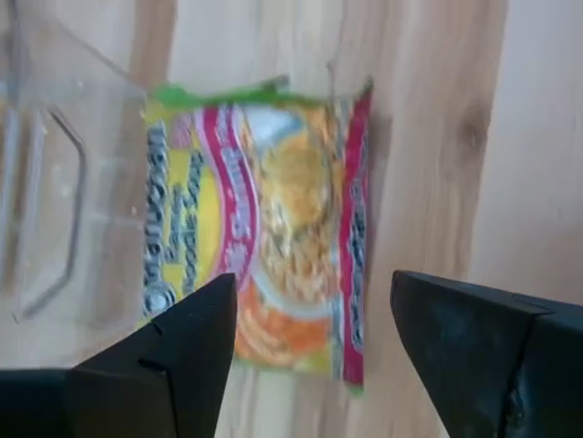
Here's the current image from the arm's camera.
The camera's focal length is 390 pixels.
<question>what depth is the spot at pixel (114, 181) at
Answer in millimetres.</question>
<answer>about 234 millimetres</answer>
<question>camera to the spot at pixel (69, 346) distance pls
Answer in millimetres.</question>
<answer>about 241 millimetres</answer>
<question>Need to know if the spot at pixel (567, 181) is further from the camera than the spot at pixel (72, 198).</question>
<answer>no</answer>
